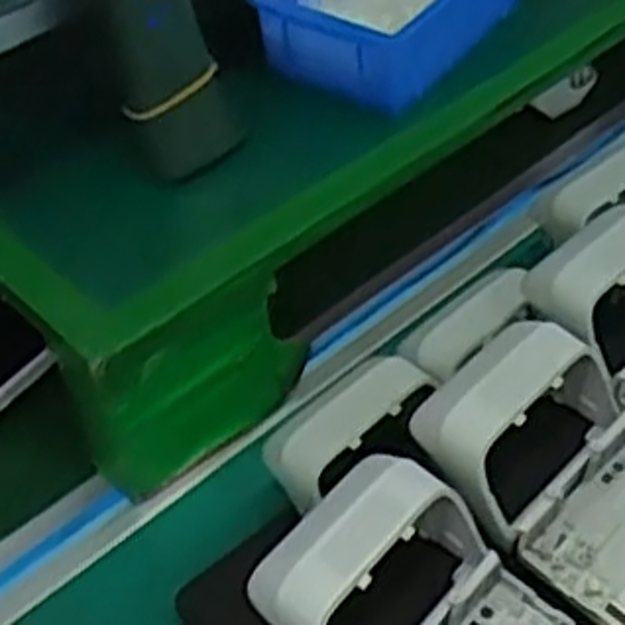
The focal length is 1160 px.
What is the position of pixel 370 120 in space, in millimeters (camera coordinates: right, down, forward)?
(29, -97, 582)

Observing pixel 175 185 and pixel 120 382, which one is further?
pixel 175 185

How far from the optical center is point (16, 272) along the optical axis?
51.2 centimetres

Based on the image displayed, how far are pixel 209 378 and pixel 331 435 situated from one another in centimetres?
6.9

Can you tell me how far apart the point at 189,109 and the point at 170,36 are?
1.36 inches

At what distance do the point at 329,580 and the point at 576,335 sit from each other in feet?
0.512

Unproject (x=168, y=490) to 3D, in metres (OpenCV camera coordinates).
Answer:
(-0.070, 0.086, 0.574)

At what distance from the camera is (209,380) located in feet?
1.770

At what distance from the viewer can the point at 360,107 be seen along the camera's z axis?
22.76 inches

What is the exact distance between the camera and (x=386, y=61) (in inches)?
21.50

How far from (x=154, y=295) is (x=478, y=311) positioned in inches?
5.97

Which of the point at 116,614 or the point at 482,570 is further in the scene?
the point at 116,614

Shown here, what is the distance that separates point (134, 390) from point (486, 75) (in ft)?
0.817

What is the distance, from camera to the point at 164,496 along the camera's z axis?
22.53 inches

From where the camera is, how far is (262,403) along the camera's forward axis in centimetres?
58.4

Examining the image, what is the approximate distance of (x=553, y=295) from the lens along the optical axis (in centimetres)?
50.2

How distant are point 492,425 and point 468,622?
7.7cm

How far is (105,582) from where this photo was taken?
54.3 cm

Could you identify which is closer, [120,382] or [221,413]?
[120,382]

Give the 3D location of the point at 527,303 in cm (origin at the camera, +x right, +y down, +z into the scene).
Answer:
(9.8, -0.4, 52.4)

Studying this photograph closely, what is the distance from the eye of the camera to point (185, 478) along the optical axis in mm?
575
